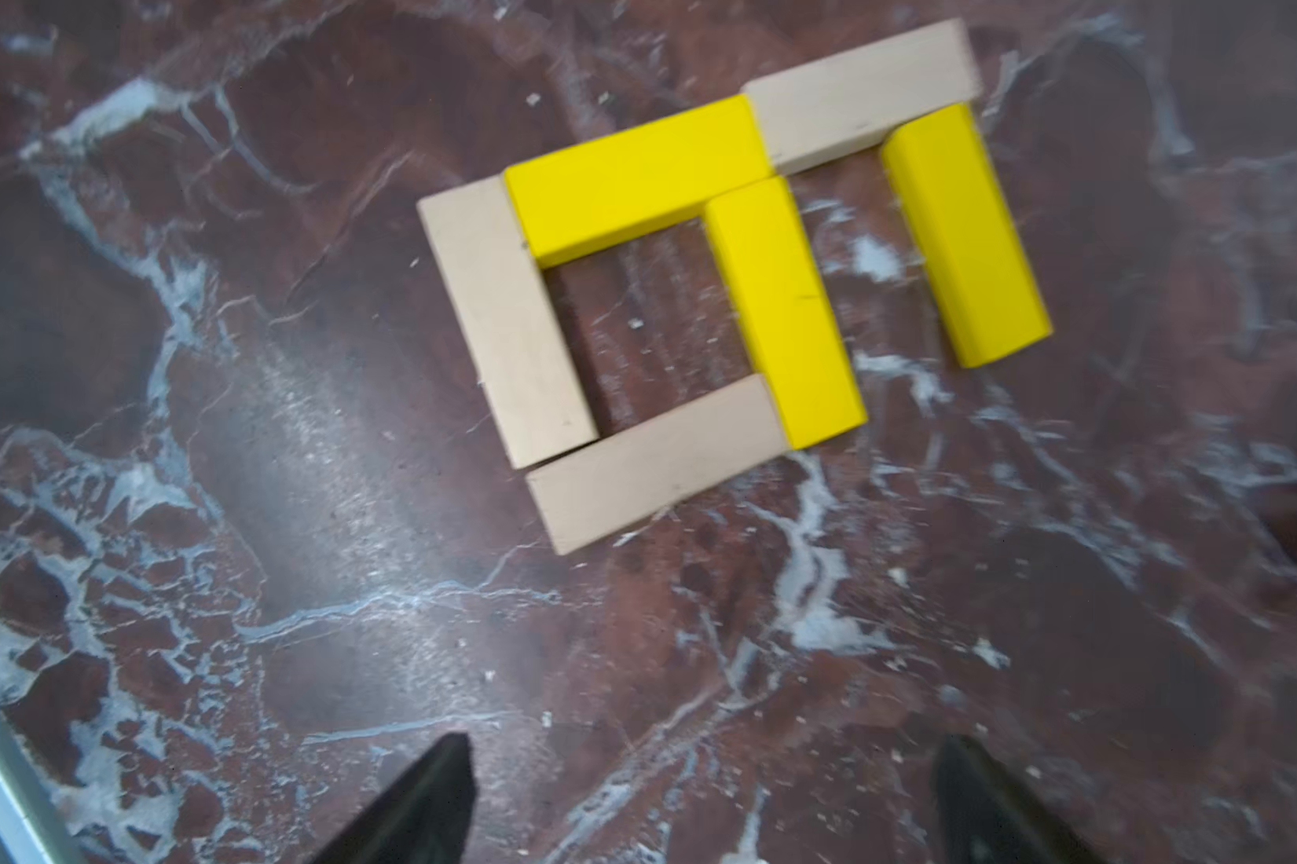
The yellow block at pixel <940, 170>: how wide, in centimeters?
roughly 3.5 centimeters
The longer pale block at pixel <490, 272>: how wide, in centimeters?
roughly 3.0 centimeters
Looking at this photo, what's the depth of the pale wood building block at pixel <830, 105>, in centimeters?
The depth is 19.7 centimeters.
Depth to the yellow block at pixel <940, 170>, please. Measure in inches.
8.0 inches from the camera.
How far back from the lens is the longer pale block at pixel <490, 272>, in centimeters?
Approximately 18.0 centimeters.
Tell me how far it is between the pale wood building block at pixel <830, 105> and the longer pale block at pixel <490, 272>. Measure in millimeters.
approx 136 millimeters
